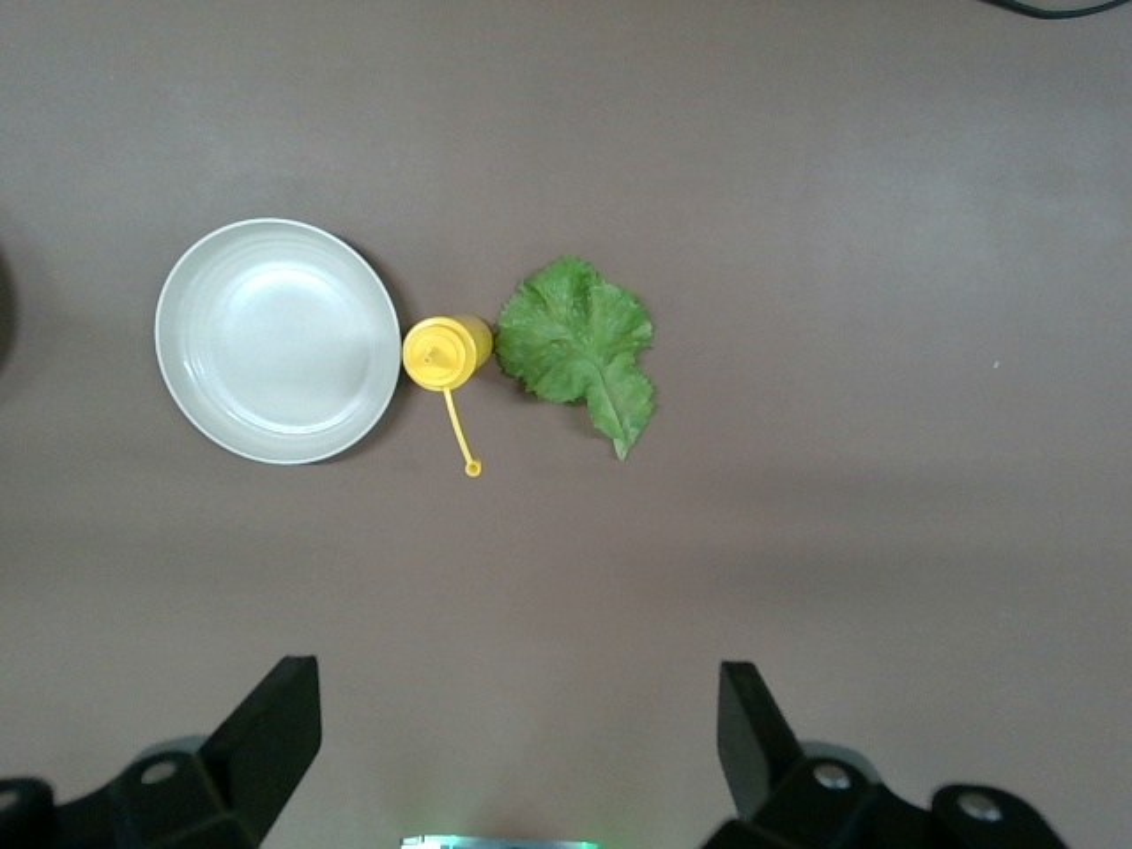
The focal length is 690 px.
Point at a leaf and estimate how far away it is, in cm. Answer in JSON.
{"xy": [572, 335], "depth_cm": 56.7}
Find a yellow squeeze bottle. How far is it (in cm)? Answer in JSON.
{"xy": [446, 349], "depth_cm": 42.6}
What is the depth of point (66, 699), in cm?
64.0
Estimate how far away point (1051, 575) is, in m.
0.626
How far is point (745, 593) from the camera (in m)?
0.626
